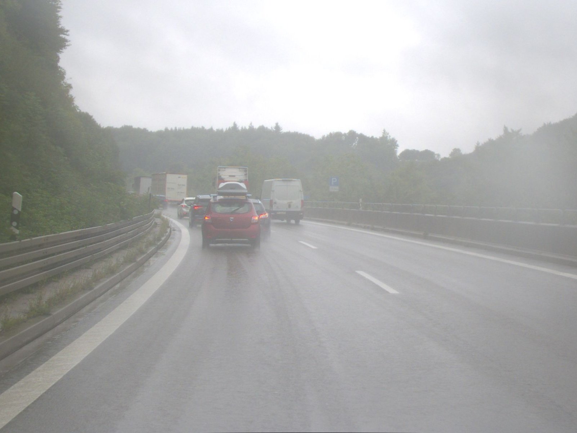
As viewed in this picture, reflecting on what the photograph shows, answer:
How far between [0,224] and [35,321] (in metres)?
2.78

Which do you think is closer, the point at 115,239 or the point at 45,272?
the point at 45,272

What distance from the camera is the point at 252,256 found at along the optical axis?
35.2m

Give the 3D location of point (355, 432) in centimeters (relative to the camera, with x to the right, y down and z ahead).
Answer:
(45, 142, 820)

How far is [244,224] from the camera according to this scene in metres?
35.1

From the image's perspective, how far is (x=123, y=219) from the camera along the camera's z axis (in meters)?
29.4

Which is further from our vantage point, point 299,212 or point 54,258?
point 299,212

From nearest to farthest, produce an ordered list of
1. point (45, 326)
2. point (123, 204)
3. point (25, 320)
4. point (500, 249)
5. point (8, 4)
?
point (25, 320)
point (45, 326)
point (123, 204)
point (500, 249)
point (8, 4)

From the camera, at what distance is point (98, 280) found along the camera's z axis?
752 inches

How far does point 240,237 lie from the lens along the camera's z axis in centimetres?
3501

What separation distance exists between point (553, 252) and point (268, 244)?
8379 millimetres

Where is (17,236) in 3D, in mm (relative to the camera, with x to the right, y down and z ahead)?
(-3916, 293, 17892)

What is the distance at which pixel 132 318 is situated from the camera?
623 inches

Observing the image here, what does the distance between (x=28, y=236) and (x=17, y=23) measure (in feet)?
111

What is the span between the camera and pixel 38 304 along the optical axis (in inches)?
579

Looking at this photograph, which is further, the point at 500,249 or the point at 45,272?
the point at 500,249

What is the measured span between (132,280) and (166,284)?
1.09 metres

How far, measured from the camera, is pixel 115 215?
30.0 meters

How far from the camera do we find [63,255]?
19.7 metres

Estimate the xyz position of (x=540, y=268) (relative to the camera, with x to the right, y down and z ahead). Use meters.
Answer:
(5.47, 1.12, 26.79)

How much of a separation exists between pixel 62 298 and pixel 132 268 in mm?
8841

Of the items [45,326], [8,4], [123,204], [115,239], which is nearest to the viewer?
[45,326]

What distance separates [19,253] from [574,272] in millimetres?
13009
